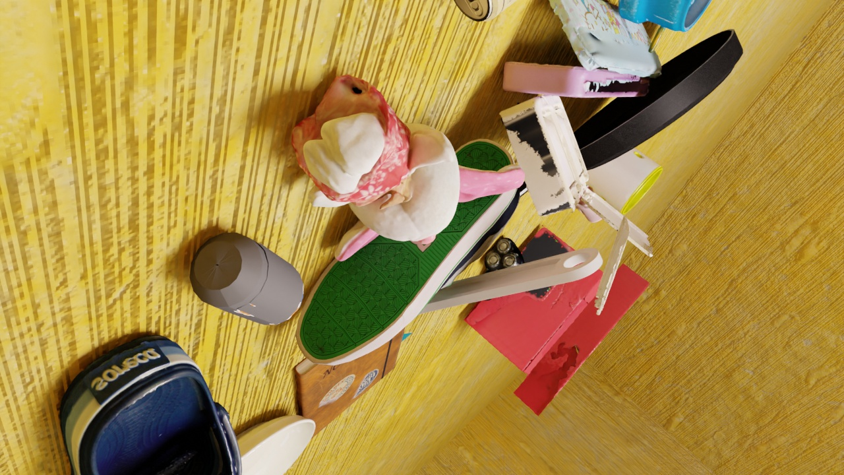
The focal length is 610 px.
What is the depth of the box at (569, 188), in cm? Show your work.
Endpoints: (501, 110), (608, 293)
True size ~ 18.8 cm
Size in the image = sqrt((608 - 501)**2 + (293 - 110)**2) = 212 px
Depth = focal length * true size / size in the image = 610 * 18.8 / 212 = 54.1 cm
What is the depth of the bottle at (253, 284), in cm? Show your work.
Endpoints: (194, 256), (301, 302)
True size ~ 7.6 cm
Size in the image = sqrt((301 - 194)**2 + (302 - 256)**2) = 116 px
Depth = focal length * true size / size in the image = 610 * 7.6 / 116 = 40.0 cm
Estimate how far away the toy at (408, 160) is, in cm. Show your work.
Endpoints: (330, 84), (518, 188)
True size ~ 14.0 cm
Size in the image = sqrt((518 - 330)**2 + (188 - 84)**2) = 215 px
Depth = focal length * true size / size in the image = 610 * 14.0 / 215 = 39.7 cm
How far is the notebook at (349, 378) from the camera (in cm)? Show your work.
Endpoints: (301, 415), (402, 331)
True size ~ 16.4 cm
Size in the image = sqrt((402 - 301)**2 + (415 - 331)**2) = 131 px
Depth = focal length * true size / size in the image = 610 * 16.4 / 131 = 76.4 cm
